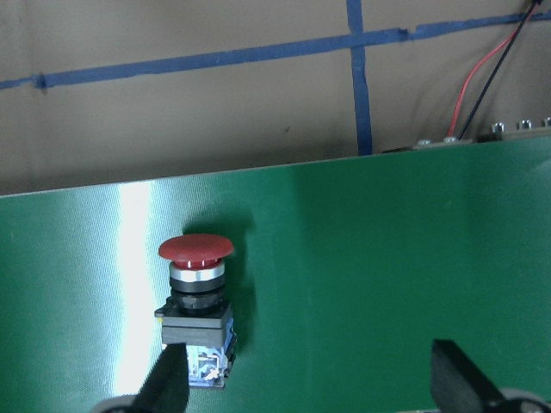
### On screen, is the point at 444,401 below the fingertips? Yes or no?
yes

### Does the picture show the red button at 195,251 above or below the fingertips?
above

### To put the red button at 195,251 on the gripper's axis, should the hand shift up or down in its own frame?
up

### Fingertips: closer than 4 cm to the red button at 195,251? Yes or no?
no

